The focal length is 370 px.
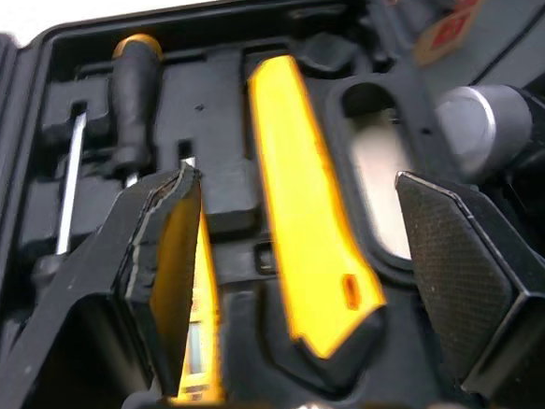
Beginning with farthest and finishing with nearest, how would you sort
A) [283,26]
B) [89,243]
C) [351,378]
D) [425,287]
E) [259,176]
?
[283,26], [259,176], [351,378], [425,287], [89,243]

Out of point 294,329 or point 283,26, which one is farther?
point 283,26

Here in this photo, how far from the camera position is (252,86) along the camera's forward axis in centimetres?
18.0

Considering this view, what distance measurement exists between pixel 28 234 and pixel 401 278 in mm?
145

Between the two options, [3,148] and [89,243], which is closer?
[89,243]

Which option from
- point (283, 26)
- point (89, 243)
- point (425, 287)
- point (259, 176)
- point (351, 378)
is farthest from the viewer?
point (283, 26)

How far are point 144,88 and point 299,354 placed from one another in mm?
139

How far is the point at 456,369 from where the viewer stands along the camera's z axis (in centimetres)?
7.1

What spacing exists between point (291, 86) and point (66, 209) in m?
0.112

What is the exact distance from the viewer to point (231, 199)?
0.151 meters

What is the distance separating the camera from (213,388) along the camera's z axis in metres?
0.120

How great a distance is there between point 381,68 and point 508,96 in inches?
8.01

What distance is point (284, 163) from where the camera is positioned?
0.152 metres

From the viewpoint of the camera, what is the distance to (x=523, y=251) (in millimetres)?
63

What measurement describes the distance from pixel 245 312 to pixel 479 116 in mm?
304

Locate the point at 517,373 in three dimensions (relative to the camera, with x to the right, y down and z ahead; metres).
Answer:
(0.042, 0.029, 0.062)

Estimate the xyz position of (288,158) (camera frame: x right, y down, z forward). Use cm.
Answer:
(0.6, -1.9, 15.3)

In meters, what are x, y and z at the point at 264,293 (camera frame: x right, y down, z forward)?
(-0.003, 0.033, 0.138)

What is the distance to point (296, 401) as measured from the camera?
0.120 m

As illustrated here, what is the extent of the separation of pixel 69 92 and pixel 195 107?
67mm

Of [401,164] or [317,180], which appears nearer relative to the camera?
[317,180]

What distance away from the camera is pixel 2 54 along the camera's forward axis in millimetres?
186

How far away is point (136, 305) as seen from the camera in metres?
0.057
